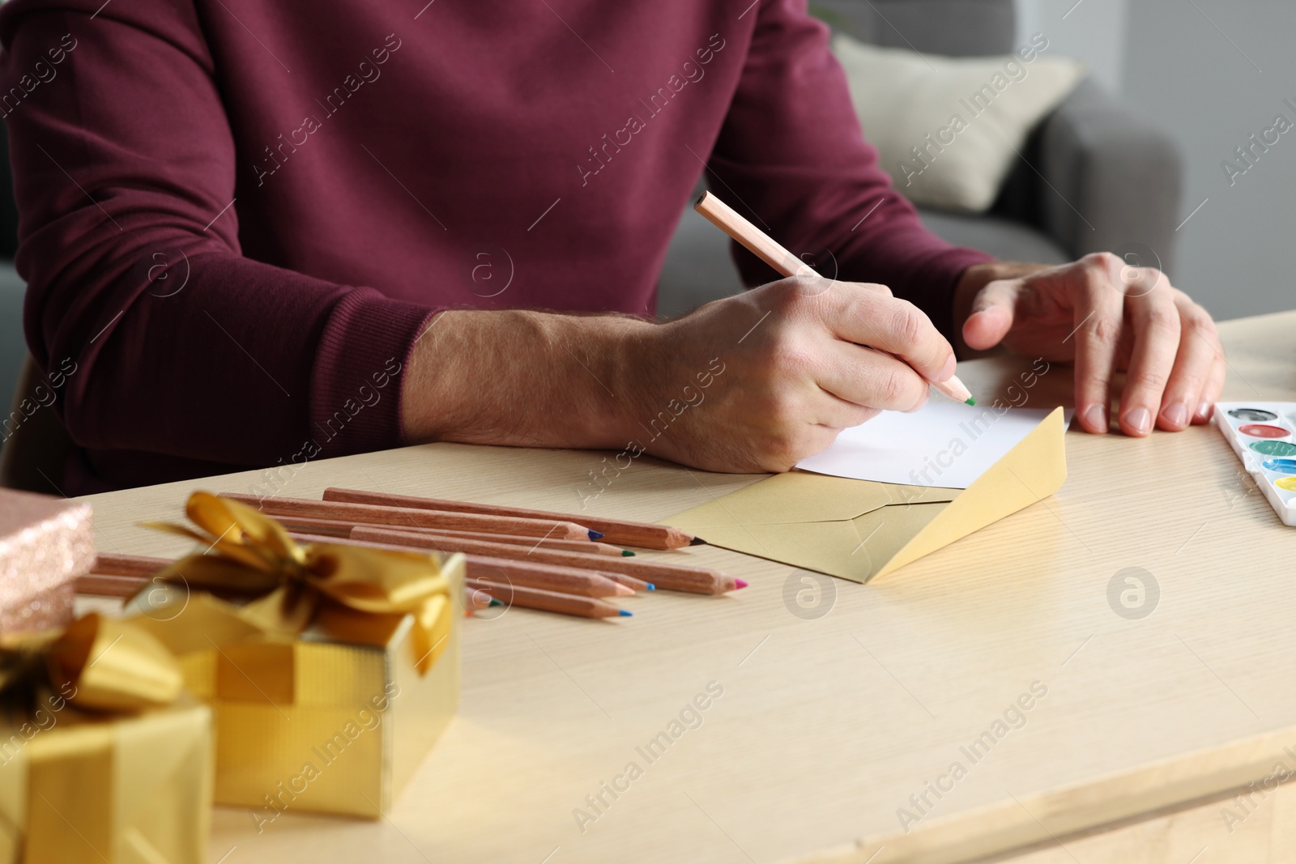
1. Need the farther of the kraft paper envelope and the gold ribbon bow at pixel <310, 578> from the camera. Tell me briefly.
The kraft paper envelope is farther.
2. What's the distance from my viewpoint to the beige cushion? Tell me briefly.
Close to 93.9 inches.
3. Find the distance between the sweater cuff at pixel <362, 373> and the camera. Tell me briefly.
Estimated at 33.0 inches.
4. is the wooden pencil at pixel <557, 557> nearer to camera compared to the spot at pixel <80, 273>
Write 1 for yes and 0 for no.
1
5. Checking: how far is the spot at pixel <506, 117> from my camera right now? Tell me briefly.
Looks like 43.5 inches.
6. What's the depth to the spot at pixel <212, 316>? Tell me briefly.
Roughly 34.3 inches from the viewpoint.
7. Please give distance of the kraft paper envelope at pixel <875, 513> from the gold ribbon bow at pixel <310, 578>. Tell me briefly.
About 11.5 inches, straight-line.
